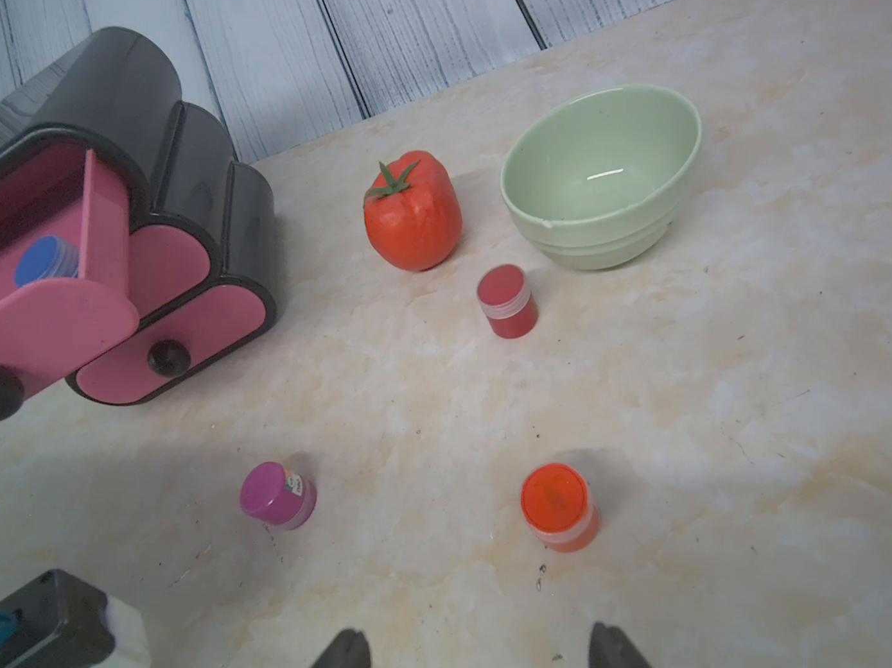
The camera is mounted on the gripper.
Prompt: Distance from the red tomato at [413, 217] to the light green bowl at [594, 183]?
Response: approx. 12.7 cm

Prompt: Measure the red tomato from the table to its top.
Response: approx. 6.1 cm

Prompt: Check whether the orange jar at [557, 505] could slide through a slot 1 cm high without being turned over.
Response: no

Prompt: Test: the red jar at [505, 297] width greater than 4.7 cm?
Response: no

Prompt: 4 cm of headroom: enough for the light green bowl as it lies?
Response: no

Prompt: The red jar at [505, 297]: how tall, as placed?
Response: approx. 3.3 cm

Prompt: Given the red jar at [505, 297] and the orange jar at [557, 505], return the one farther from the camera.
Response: the red jar

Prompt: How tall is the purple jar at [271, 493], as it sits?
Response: approx. 3.4 cm

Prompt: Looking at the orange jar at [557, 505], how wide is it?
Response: approx. 3.0 cm

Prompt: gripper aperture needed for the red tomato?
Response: approx. 6.7 cm

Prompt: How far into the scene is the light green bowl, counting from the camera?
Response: approx. 29.7 cm

